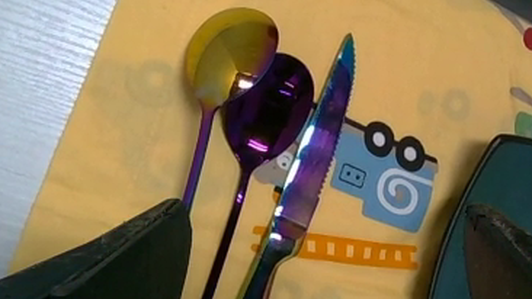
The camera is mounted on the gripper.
claw tip to the purple spoon near (265, 111) distance ... 11.9 cm
L/R offset to the gold spoon near (230, 50) ... Left 4.8 cm
the iridescent knife near (307, 190) distance along gripper axis ... 8.4 cm
depth at the gold spoon near (230, 50) ... 25.9 cm
lateral correction for the iridescent knife near (307, 190) ... Left
